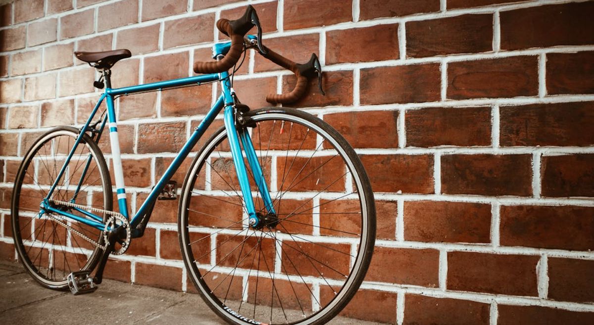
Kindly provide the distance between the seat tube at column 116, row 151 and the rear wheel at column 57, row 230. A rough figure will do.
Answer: That's roughly 2 ft.
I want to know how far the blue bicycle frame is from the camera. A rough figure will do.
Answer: Depth: 4 ft.
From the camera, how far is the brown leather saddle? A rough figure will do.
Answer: Estimated at 5 ft.
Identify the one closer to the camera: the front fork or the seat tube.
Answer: The front fork, by the look of it.
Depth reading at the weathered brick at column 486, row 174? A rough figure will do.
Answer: I'd estimate 4 ft.
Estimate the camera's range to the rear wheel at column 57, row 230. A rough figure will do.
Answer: The rear wheel at column 57, row 230 sits about 6 ft away.
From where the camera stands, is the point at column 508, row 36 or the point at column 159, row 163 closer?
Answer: The closer one is the point at column 508, row 36.
